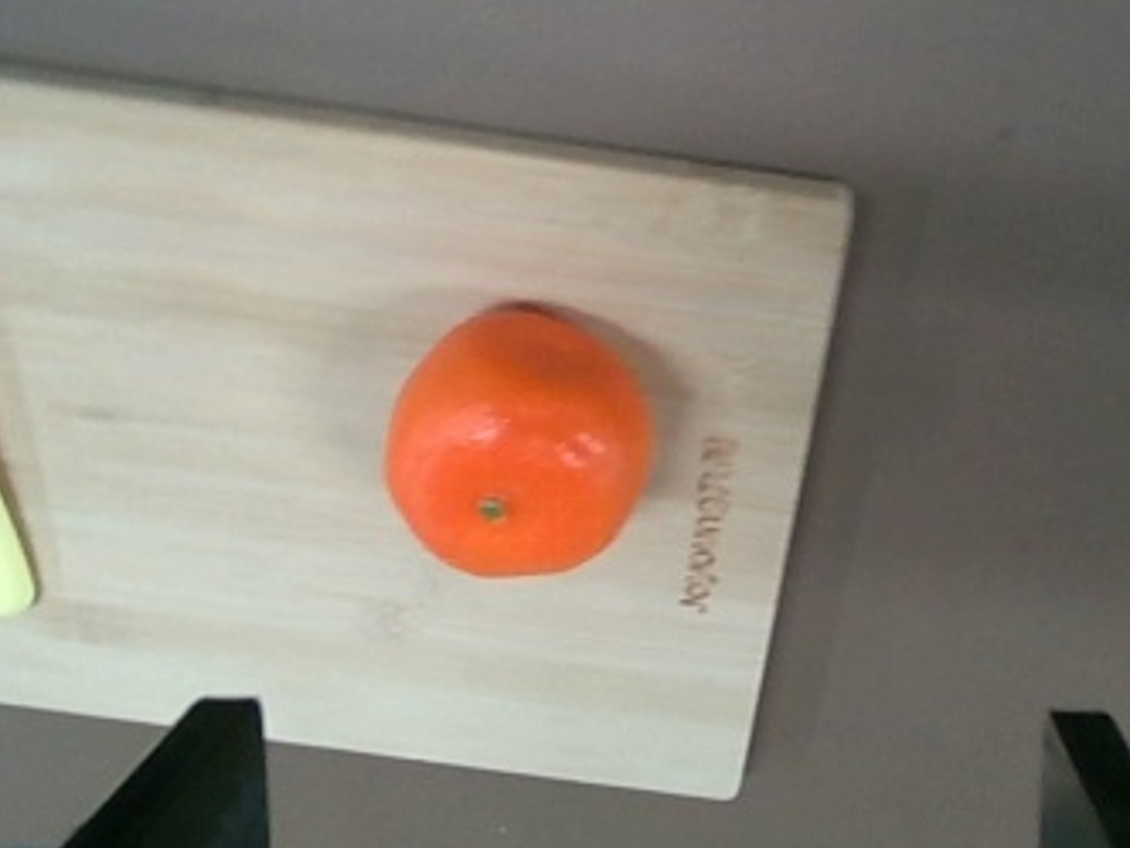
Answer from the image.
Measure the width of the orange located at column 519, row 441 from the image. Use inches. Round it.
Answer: Somewhere near 3 inches.
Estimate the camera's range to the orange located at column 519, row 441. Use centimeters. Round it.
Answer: Roughly 35 centimeters.
